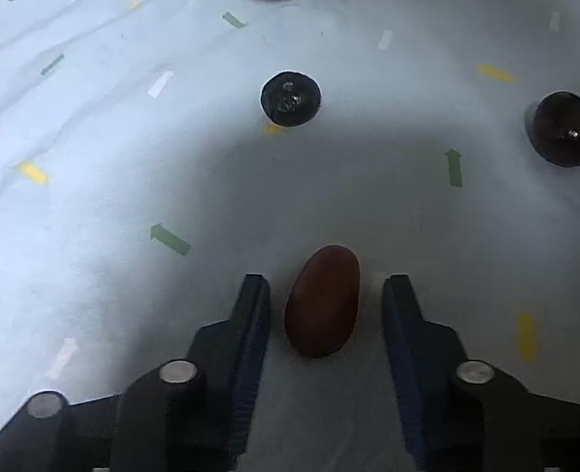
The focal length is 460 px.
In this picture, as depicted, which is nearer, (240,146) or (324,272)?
(324,272)

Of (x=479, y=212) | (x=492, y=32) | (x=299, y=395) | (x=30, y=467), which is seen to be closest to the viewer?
(x=30, y=467)

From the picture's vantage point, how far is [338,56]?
17.5 centimetres

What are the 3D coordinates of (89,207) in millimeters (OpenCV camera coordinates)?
(-70, -8, 147)

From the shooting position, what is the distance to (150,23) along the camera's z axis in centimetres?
19.2

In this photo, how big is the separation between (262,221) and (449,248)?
59 millimetres

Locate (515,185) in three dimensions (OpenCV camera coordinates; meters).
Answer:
(0.077, -0.016, 0.142)

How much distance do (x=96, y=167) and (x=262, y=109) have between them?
0.07m

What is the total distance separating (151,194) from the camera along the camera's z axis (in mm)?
149

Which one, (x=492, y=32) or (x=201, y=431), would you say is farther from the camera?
(x=492, y=32)

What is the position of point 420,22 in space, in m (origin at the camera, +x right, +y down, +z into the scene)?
(0.059, -0.096, 0.183)

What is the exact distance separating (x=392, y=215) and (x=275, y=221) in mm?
37

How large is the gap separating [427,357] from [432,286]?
45mm

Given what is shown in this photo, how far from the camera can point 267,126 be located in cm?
16.0

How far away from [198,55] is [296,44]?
4.2 cm

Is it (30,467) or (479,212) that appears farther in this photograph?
(479,212)

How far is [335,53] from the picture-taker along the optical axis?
17.6 centimetres

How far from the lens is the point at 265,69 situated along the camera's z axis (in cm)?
17.3

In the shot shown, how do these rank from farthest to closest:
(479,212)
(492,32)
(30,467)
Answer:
(492,32) > (479,212) > (30,467)

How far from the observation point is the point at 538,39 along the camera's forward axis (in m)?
0.18

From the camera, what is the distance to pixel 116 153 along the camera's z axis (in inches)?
6.19

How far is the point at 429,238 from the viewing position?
13.6 centimetres

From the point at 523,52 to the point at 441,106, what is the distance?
0.194ft
